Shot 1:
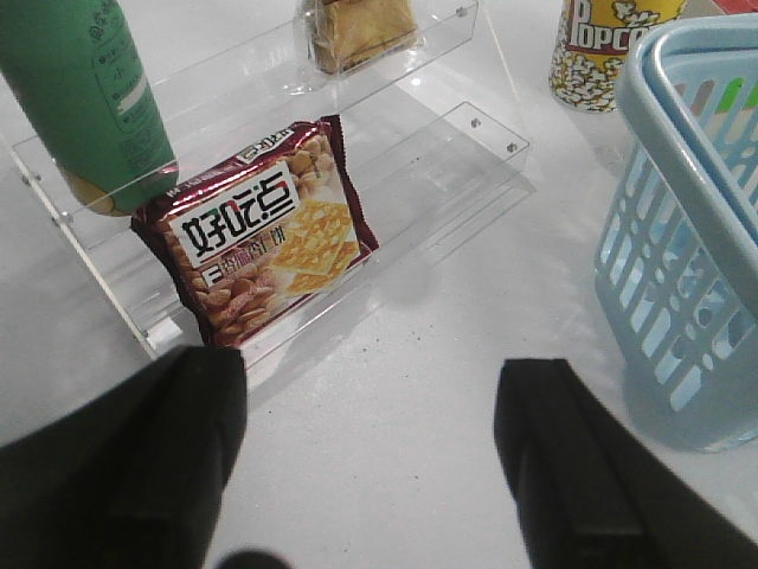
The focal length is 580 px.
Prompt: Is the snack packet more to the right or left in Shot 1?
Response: Left.

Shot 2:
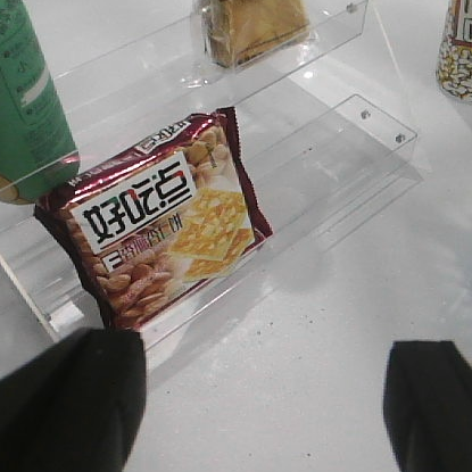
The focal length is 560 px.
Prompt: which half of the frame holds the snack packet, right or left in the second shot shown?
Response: Left.

